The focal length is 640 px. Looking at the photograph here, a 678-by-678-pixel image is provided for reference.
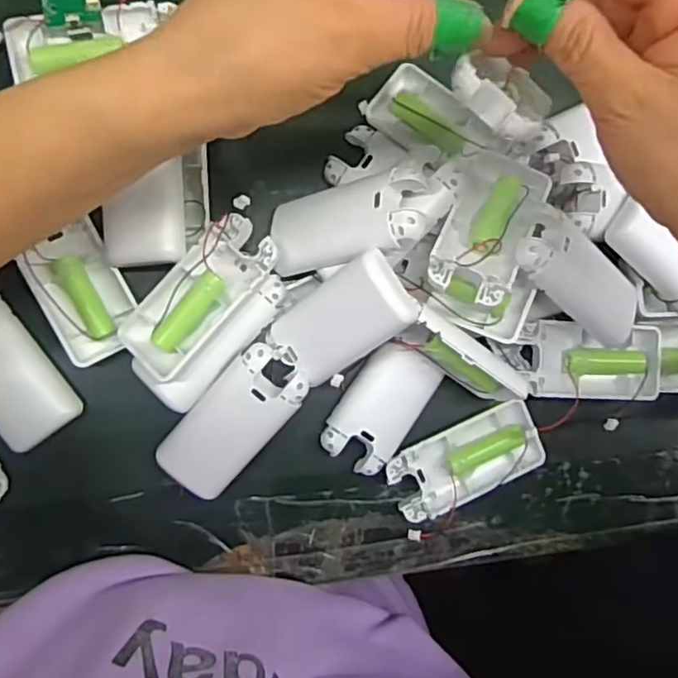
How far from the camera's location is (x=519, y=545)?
0.40 metres

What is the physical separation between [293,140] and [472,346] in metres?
0.16

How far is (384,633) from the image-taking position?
0.38 metres

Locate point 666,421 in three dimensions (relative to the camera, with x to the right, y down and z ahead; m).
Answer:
(0.216, 0.054, 0.412)

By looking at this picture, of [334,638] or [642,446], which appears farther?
[642,446]

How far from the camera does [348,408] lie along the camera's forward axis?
0.38 m

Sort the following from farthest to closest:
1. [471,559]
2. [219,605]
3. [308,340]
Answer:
[471,559] → [308,340] → [219,605]

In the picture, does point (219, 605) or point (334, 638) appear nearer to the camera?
point (219, 605)

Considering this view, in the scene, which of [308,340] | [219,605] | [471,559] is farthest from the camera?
[471,559]

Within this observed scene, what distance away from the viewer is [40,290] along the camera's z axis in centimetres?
35.5

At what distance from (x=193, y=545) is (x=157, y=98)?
0.26 metres

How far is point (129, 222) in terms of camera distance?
0.35 metres

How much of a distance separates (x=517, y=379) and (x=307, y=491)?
0.461 feet

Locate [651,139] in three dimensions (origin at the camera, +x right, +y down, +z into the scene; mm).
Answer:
(114, -72, 229)

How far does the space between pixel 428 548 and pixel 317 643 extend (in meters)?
0.09

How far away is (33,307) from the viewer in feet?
1.19

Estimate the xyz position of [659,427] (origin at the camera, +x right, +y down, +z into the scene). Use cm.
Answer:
(21.1, 5.8, 41.1)

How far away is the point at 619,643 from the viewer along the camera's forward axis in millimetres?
422

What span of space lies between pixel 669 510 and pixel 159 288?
13.62 inches

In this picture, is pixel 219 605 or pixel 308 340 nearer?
pixel 219 605

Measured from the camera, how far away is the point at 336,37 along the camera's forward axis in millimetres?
219

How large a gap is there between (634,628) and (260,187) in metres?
0.38

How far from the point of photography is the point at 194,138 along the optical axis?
232 mm
